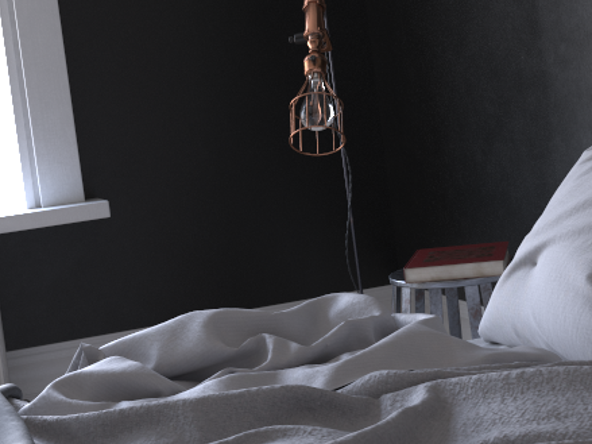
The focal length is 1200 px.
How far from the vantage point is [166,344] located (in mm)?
2388

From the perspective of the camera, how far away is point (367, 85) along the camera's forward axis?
17.7 ft

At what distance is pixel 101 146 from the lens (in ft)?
16.6

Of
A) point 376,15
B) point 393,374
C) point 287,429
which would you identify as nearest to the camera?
point 287,429

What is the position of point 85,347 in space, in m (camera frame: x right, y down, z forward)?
(-0.43, 0.26, 2.43)

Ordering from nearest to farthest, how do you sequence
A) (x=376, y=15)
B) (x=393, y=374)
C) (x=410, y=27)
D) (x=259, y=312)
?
(x=393, y=374) < (x=259, y=312) < (x=410, y=27) < (x=376, y=15)

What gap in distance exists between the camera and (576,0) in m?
3.73

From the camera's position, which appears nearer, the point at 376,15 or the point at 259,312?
the point at 259,312

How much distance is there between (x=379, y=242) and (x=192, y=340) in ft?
10.4

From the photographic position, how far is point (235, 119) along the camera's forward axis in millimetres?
5228

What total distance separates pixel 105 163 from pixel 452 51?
5.04 ft

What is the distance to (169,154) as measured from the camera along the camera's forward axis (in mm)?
5147

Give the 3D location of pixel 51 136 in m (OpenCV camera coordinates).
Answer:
(-1.00, -0.35, 4.85)

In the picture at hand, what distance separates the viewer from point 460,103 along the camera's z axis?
4.62m

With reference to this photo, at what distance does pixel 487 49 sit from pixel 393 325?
6.97ft

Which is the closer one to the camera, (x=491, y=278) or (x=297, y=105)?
(x=491, y=278)

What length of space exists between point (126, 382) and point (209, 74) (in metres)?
3.06

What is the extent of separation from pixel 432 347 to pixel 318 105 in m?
1.67

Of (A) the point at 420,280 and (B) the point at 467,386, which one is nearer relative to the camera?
(B) the point at 467,386

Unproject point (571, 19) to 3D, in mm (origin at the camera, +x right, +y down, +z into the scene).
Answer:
(861, -636, 3782)

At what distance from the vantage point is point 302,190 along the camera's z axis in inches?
210

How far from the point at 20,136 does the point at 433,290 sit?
2199 millimetres

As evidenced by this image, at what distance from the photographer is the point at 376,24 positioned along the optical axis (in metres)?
5.30
